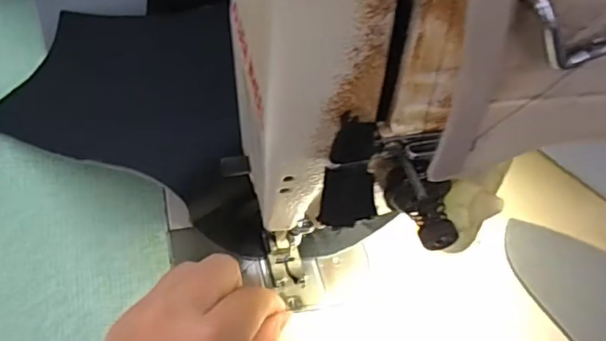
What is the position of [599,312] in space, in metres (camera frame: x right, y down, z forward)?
(0.164, 0.079, 0.334)

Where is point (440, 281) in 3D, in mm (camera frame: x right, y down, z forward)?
(80, 65, 340)

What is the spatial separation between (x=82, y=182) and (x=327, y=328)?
0.574ft

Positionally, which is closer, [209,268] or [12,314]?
[209,268]

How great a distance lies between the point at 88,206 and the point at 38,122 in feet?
0.264

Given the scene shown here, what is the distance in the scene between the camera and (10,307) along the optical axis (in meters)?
0.291

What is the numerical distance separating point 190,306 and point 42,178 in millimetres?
172

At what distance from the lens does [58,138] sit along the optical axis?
0.357m

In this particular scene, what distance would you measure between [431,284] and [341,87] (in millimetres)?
197

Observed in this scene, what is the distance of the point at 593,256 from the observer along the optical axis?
35.8 cm

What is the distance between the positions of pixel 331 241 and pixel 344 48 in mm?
190

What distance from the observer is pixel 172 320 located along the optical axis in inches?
8.64

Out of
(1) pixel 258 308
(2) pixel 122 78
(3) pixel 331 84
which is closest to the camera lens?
(3) pixel 331 84

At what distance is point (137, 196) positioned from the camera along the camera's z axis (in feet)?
1.119

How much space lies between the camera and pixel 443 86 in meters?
0.183

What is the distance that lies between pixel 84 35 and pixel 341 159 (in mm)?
290

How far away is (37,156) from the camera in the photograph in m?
0.351

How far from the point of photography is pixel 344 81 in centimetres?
17.4

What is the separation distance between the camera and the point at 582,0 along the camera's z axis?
0.560 feet

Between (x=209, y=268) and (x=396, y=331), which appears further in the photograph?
(x=396, y=331)

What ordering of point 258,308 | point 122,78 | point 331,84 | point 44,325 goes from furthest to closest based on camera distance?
point 122,78
point 44,325
point 258,308
point 331,84

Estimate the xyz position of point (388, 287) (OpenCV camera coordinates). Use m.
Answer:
(0.048, 0.068, 0.333)

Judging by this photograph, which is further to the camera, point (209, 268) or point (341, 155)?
point (209, 268)
